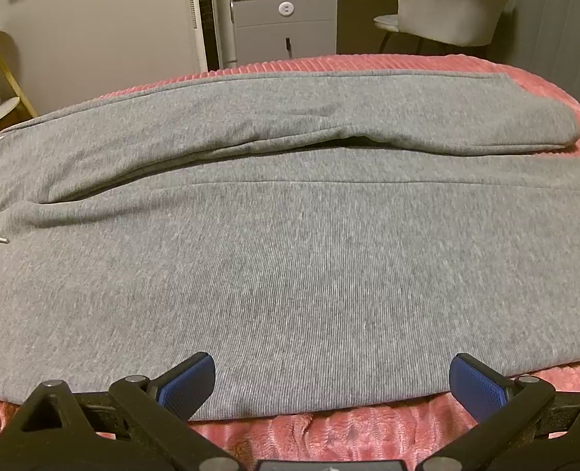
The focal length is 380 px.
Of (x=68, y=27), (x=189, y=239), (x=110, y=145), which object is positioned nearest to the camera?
(x=189, y=239)

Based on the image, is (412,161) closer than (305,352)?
No

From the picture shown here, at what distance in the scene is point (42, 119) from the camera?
0.398 meters

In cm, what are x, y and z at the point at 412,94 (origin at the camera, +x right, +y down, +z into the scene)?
(12.0, -14.6, 35.2)

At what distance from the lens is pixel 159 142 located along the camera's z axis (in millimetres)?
293

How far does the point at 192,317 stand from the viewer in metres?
0.192

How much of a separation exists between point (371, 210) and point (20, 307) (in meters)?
0.250

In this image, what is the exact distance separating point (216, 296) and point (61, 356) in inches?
4.04

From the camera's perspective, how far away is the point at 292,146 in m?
0.293

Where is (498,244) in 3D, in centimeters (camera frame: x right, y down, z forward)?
(12.9, 0.4, 21.0)

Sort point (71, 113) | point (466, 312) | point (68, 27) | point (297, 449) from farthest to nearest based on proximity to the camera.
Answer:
point (68, 27)
point (71, 113)
point (466, 312)
point (297, 449)

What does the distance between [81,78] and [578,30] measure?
2224 millimetres

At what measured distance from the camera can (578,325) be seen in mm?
161

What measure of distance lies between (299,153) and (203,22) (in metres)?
1.443

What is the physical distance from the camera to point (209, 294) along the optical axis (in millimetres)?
202

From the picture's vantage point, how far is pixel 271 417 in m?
0.151

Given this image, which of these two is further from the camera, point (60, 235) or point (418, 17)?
point (418, 17)

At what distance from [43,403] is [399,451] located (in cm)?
13.5

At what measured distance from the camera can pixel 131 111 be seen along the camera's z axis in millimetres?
356

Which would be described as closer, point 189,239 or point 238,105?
point 189,239

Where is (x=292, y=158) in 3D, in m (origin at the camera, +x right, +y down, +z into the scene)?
(0.001, -0.059, 0.285)

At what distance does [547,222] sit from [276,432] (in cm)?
22.7

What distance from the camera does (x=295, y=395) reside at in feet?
0.506
